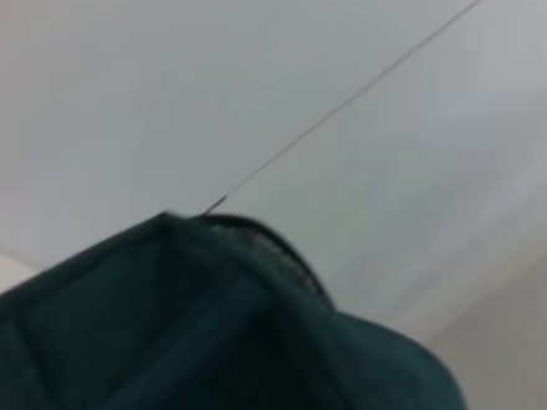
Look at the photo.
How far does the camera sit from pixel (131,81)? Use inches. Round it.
20

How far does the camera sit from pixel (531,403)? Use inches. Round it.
64

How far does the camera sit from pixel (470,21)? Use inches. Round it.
27

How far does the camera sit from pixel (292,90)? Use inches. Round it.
24

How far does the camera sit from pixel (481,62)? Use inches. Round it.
30

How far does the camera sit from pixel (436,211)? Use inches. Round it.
41

